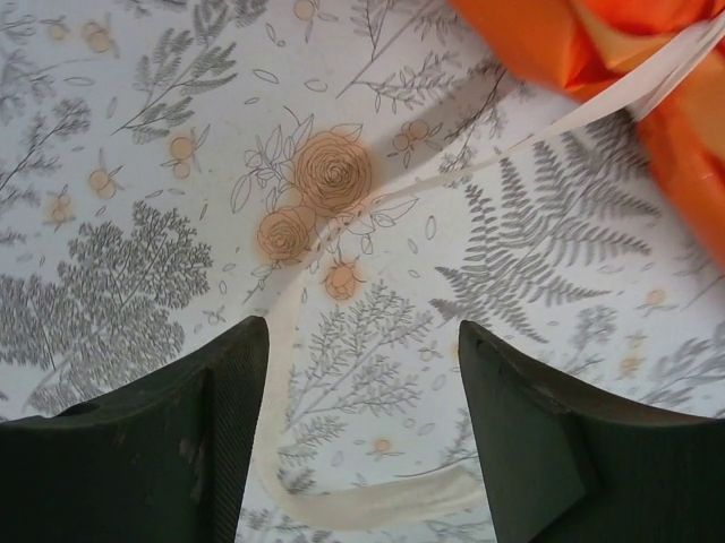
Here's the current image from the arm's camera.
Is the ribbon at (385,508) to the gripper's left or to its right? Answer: right
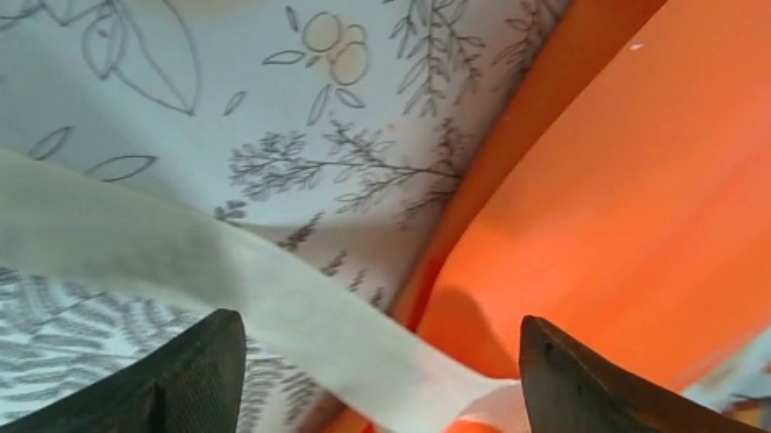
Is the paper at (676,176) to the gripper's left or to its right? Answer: right
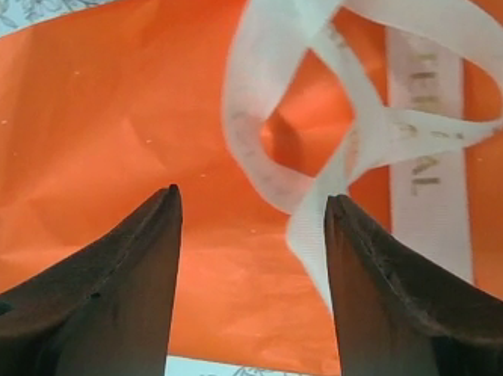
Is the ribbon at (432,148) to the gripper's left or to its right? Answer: right
